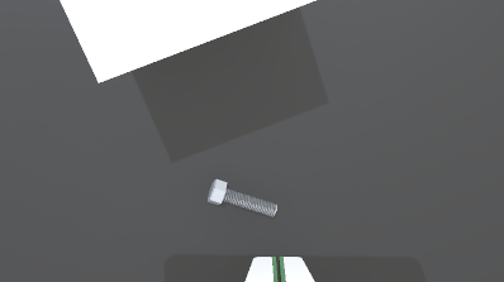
Query: What is the depth gap between the gripper fingertips and the bolt, along the approach direction only? Tell me briefly.
Result: About 0.7 cm.
Query: Looking down from my wrist, is the bolt off to my left? True or false?
Result: true
Query: Which direction and how far sideways to align the fingertips with pixel (447,134)? Tell me briefly.
Result: That's 5.1 cm to the right.
Query: Pixel (239,79) sideways from the fingers: how far? Tell me briefly.
Result: 1.0 cm to the left.
Query: Distance from the jaw tips to pixel (447,134) along the approach axis? Tell me briefly.
Result: I'd say 2.3 cm.
